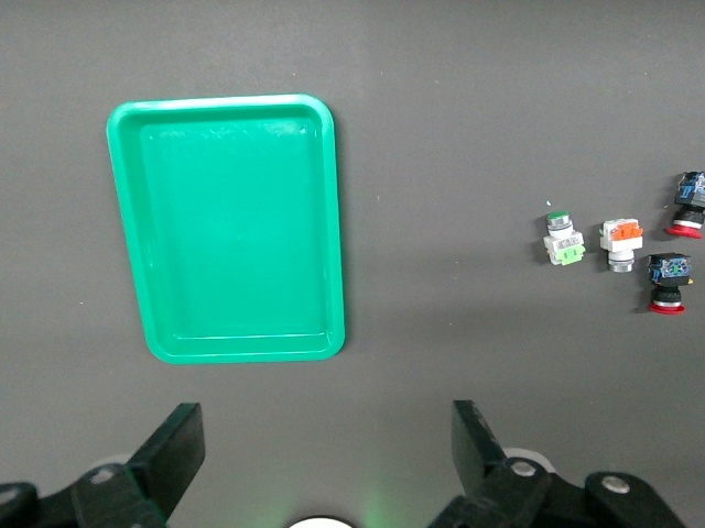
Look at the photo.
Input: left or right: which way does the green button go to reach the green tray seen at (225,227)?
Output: Left.
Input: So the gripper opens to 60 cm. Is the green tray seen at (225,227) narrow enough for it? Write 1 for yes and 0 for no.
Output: 1
